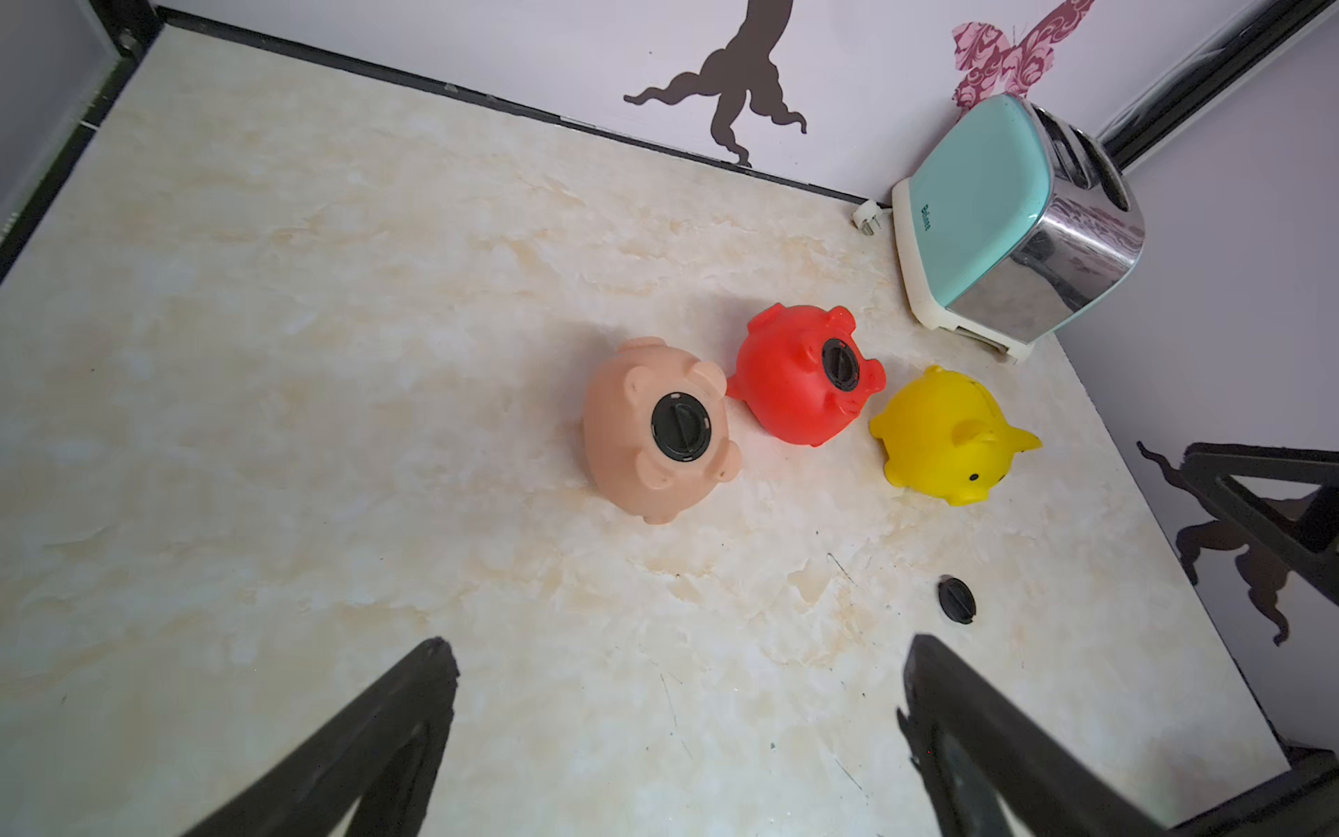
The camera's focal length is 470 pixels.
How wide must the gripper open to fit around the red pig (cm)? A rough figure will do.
The real width of the red pig is roughly 12 cm.
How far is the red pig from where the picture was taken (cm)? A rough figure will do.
Relative to the camera, the red pig sits at a depth of 37 cm.
